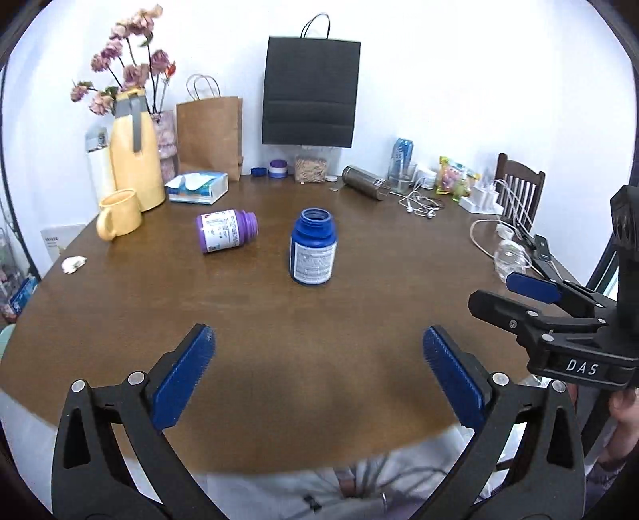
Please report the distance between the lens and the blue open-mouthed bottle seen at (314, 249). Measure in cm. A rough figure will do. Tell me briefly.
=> The z-distance from the camera to the blue open-mouthed bottle seen at (314, 249) is 31 centimetres.
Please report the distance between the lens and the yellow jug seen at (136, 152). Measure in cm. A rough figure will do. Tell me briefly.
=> The z-distance from the camera to the yellow jug seen at (136, 152) is 40 centimetres.
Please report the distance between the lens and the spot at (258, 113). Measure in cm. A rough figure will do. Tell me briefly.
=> The z-distance from the camera to the spot at (258, 113) is 65 centimetres.
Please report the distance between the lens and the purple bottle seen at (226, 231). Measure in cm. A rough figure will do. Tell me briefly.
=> The z-distance from the camera to the purple bottle seen at (226, 231) is 37 centimetres.
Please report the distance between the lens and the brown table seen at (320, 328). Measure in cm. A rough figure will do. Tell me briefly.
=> The z-distance from the camera to the brown table seen at (320, 328) is 29 centimetres.
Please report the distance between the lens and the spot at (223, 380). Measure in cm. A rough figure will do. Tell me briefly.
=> The z-distance from the camera to the spot at (223, 380) is 21 centimetres.
